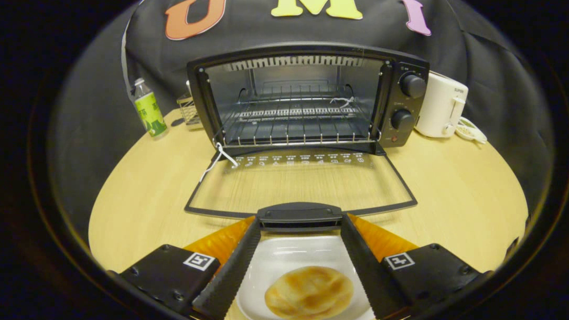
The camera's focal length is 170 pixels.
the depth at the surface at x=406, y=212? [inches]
6.7 inches

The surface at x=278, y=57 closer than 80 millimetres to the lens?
no

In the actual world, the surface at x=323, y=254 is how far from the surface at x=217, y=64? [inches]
11.1 inches

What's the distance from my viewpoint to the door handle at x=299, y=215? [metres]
0.147 metres

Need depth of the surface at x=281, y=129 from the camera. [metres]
0.291 metres

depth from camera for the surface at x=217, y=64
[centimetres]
16.6 centimetres

